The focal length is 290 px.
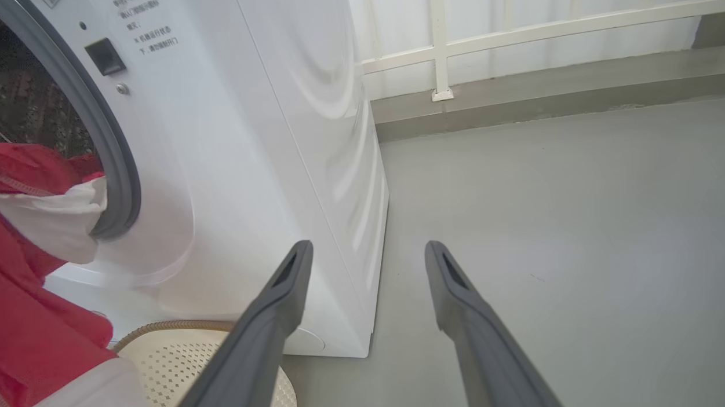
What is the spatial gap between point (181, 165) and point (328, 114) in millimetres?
173

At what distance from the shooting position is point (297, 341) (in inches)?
15.46

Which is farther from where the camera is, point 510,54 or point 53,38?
point 510,54

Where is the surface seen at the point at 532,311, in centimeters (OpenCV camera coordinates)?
(25.4, 16.2, 42.7)

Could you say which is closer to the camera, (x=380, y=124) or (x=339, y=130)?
(x=339, y=130)

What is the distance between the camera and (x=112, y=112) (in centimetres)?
21.9

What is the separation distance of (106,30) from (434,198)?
612mm

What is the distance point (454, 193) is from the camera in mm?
676

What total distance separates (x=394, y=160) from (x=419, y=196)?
0.187 meters

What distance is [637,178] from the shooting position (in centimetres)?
57.4

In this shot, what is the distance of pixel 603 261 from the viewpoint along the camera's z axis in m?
0.460

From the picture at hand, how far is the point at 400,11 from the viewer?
0.837 m

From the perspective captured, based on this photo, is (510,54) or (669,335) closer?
(669,335)

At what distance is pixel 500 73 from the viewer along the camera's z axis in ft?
3.200

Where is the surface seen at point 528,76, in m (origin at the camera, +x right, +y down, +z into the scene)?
(0.543, -0.419, 0.928)

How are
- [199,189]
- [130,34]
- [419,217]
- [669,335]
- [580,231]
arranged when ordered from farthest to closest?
1. [419,217]
2. [580,231]
3. [669,335]
4. [199,189]
5. [130,34]

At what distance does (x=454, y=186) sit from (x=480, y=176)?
2.75 inches

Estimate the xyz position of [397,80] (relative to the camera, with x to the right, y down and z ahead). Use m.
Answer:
(0.116, -0.419, 0.967)

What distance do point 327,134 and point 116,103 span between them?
189 mm

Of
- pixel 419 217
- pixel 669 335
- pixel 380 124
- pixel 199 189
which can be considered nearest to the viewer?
pixel 199 189

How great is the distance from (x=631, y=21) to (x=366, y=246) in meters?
0.990

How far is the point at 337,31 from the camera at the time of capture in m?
0.394

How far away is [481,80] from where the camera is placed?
0.992 m
